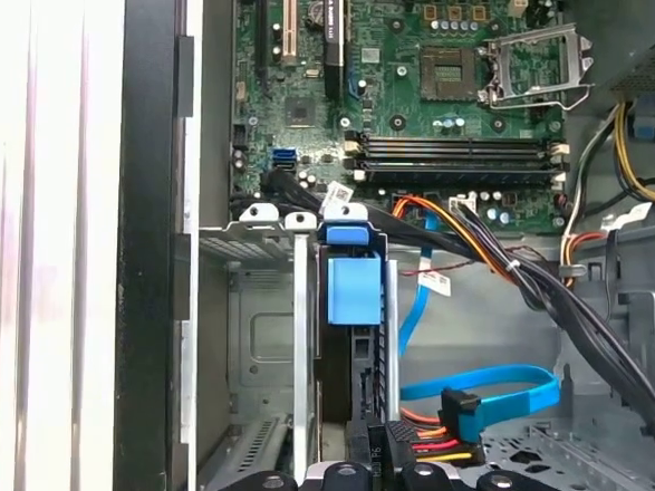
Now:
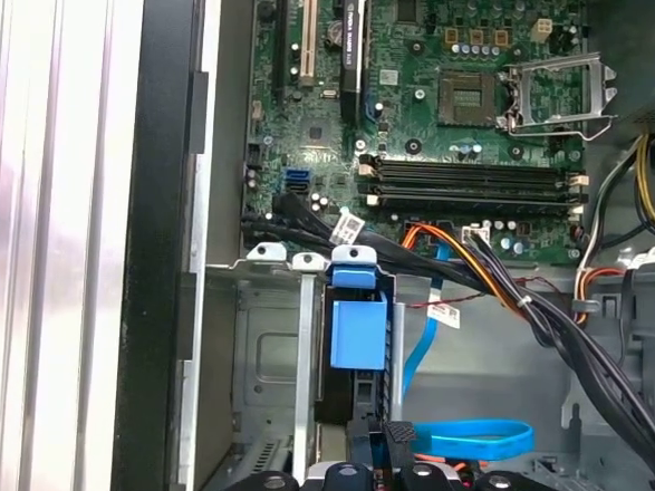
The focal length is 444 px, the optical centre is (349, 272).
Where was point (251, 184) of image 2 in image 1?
[238, 165]
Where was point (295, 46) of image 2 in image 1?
[276, 26]
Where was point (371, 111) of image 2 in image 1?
[354, 88]
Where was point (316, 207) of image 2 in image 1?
[304, 184]
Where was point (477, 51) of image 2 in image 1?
[455, 27]
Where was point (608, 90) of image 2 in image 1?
[585, 60]
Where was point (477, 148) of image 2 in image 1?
[459, 123]
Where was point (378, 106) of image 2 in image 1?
[361, 84]
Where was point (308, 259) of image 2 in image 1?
[300, 219]
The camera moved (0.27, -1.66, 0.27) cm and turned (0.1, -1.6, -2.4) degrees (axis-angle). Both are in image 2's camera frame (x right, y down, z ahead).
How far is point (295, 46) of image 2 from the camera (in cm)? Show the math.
In image 1: (276, 26)
Lens distortion: small
With the camera's turn undone = (276, 26) rotated by (-0.1, 1.6, 2.4) degrees = (299, 25)
Parallax in y = 25 - 46 = -21 px
Pixels from centre = 25 - 272 = -247 px
Depth = (focal length * move down - pixels from centre * move ahead) / parallax = (444 * (-1.66) - (-247) * 0.27) / (-21) = (-737.04 - (-66.69)) / (-21) = -670.35 / (-21) = 31.9 cm
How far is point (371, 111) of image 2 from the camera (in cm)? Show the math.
In image 1: (354, 88)
Lens distortion: small
With the camera's turn undone = (354, 88) rotated by (-0.1, 1.6, 2.4) degrees = (374, 89)
Parallax in y = 89 - 111 = -22 px
Pixels from centre = 89 - 272 = -183 px
Depth = (focal length * move down - pixels from centre * move ahead) / parallax = (444 * (-1.66) - (-183) * 0.27) / (-22) = (-737.04 - (-49.41)) / (-22) = -687.63 / (-22) = 31.3 cm
